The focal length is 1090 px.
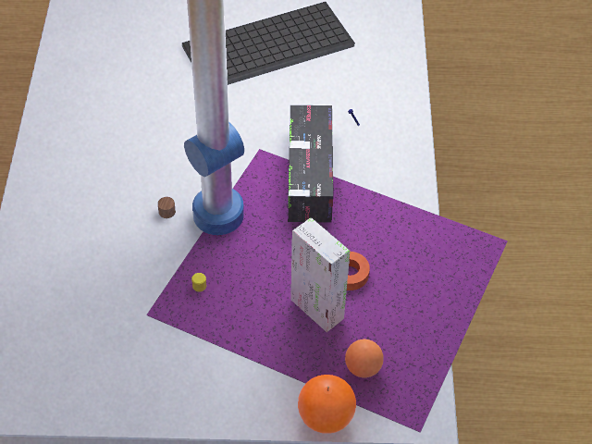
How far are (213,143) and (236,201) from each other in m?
0.176

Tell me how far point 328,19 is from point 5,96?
1.202 meters

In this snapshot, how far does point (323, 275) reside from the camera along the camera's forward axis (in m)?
1.574

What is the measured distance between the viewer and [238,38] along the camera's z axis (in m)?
2.061

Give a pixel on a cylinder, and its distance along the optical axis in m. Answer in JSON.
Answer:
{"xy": [166, 207], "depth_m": 1.795}

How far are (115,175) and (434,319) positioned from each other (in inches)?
23.60

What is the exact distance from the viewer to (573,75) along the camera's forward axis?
9.945 feet

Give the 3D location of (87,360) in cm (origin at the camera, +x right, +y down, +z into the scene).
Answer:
(-31.4, 20.8, 163.9)

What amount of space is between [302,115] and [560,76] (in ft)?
4.550

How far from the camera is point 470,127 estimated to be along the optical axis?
290.2 centimetres

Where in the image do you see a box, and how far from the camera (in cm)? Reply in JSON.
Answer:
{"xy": [319, 274], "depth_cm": 158.1}

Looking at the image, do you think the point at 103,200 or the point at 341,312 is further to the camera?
the point at 103,200

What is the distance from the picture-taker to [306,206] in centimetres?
177.5

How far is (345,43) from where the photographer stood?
6.761 ft

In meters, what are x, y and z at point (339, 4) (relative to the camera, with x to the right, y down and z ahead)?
(0.085, -0.430, 2.152)

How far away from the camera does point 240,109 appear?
1969 millimetres

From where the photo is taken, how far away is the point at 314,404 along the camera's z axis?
1.520 meters

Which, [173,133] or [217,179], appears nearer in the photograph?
[217,179]

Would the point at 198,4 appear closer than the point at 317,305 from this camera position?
Yes
